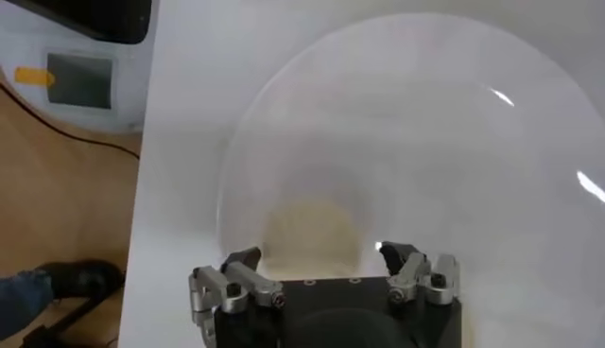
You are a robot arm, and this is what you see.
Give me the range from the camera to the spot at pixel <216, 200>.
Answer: 26.0 centimeters
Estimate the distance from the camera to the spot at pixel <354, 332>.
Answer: 12.3 centimeters
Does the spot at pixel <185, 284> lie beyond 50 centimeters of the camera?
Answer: no
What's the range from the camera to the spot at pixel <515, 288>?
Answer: 26.0 centimeters
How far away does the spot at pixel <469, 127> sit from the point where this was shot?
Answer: 25.5 centimeters
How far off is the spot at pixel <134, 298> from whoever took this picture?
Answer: 25.7 centimeters
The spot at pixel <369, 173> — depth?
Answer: 25.9 centimeters
